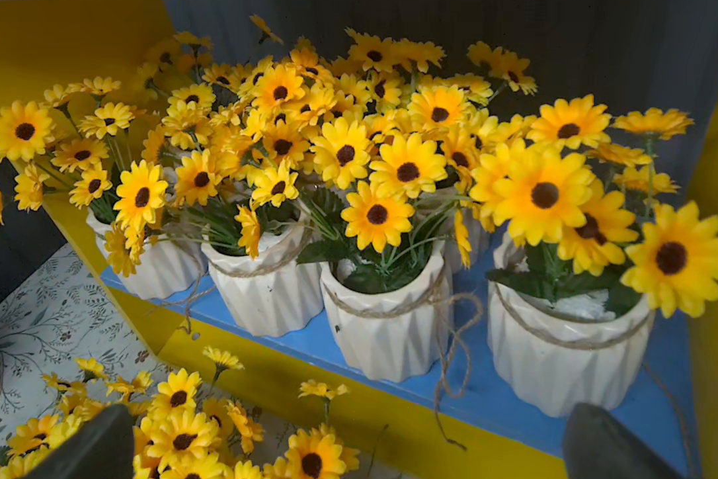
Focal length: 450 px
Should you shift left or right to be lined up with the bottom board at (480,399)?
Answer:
right
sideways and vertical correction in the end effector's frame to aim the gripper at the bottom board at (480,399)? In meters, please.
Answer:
right 0.080 meters and down 0.168 meters
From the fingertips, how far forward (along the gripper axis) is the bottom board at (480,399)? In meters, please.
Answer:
about 0.142 meters
